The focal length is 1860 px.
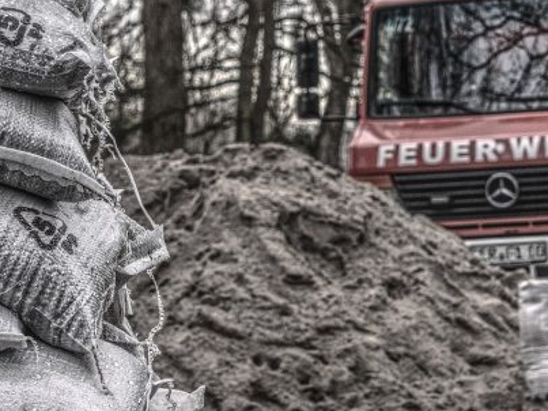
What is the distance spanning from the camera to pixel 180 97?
1719 centimetres

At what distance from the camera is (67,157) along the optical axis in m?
4.73

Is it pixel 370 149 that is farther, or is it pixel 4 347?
pixel 370 149

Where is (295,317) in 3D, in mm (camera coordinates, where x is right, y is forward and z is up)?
(145, 12450, -749)

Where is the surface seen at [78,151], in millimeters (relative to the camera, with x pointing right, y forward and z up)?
(-502, 4777, 138)

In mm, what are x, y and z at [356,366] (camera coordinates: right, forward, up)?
(537, 12070, -1042)

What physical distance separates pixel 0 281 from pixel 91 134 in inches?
35.2

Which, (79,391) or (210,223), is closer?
(79,391)

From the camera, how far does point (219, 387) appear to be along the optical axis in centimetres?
1154

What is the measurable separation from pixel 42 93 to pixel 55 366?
799mm

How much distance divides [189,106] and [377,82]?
15.9 feet

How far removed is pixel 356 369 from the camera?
12055mm

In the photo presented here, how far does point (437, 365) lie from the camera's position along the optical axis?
12.3 metres

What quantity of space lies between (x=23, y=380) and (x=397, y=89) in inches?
408

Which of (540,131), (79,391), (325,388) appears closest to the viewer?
(79,391)

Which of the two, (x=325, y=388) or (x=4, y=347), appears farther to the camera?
(x=325, y=388)

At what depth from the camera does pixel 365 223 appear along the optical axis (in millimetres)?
13533

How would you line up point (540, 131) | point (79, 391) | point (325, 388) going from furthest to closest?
point (540, 131)
point (325, 388)
point (79, 391)

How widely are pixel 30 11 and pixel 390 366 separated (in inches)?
305

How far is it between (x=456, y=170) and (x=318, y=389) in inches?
114

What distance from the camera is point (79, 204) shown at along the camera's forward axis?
4971mm

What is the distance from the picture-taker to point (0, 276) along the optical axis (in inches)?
174

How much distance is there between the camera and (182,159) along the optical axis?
15.0 m
